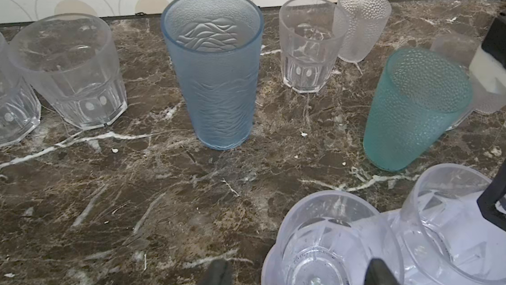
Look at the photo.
If this image were split down the middle into two tiles, which tile would lack the teal tumbler located at [423, 93], right or left?
Answer:
left
If the arm picks up objects in order from the left of the image to the right, which does it grab first, the teal tumbler located at [423, 93] or the tall blue tumbler located at [210, 22]?
Answer:
the tall blue tumbler
If the picture were flipped upside down, would the tall blue tumbler located at [210, 22] be above the teal tumbler located at [423, 93]?
Answer:
no
